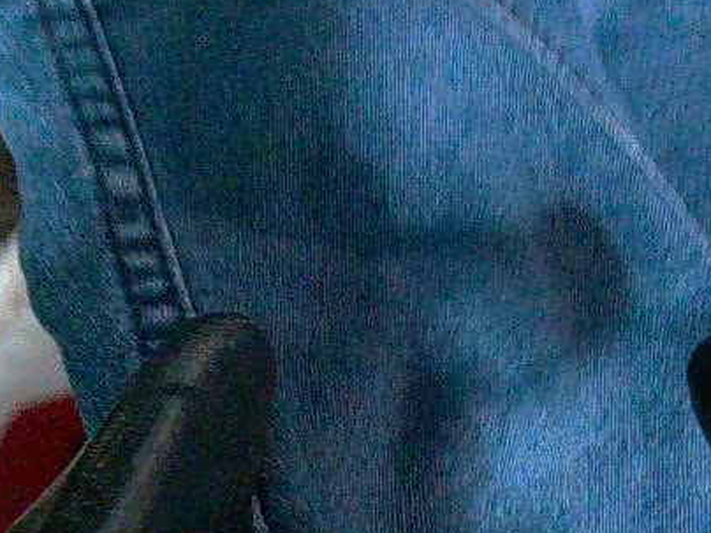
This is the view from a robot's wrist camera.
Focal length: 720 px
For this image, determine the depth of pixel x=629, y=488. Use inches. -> 4.6
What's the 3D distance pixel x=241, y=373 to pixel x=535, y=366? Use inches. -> 2.2
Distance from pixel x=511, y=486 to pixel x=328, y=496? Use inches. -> 1.2
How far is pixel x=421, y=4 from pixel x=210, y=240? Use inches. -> 2.5
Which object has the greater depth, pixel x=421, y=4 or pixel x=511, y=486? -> pixel x=421, y=4
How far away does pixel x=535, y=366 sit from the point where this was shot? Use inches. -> 4.7
